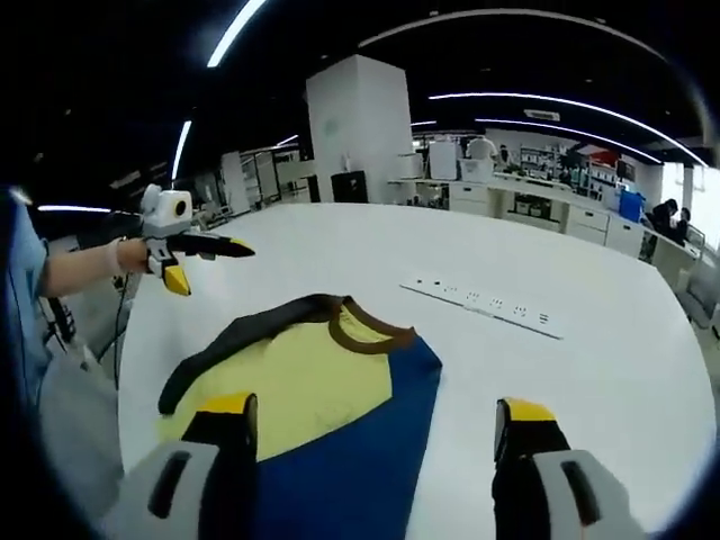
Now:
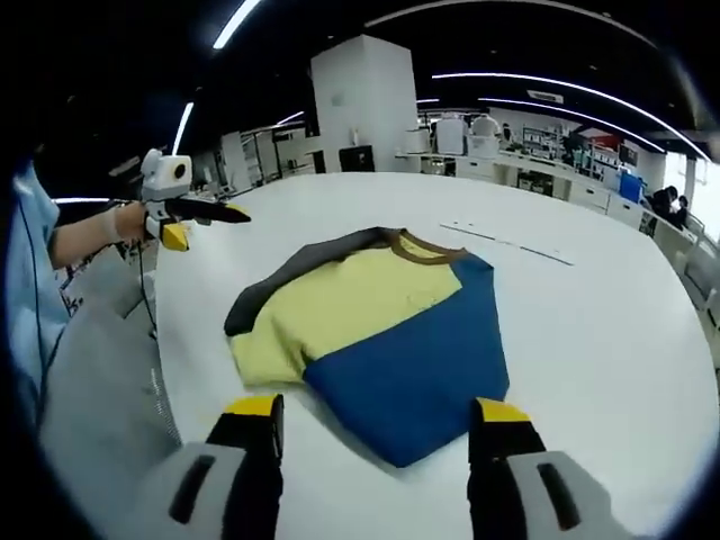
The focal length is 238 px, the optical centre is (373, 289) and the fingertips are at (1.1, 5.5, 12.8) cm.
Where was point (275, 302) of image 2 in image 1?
[197, 387]
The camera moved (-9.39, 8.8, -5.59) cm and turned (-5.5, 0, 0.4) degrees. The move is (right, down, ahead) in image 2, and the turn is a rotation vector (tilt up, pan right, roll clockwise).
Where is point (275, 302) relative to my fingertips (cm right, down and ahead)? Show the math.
Match in image 1: (197, 387)
Lens distortion: too large to triangulate
Estimated depth: about 27.6 cm
Right of the camera: about -12.2 cm
Down from the camera: about 1.6 cm
From the fingertips = (right, down, depth) - fingertips = (-12.2, 1.6, 27.6) - (1.1, 5.5, 12.8) = (-13.3, -3.9, 14.8) cm
Between the fingers? no
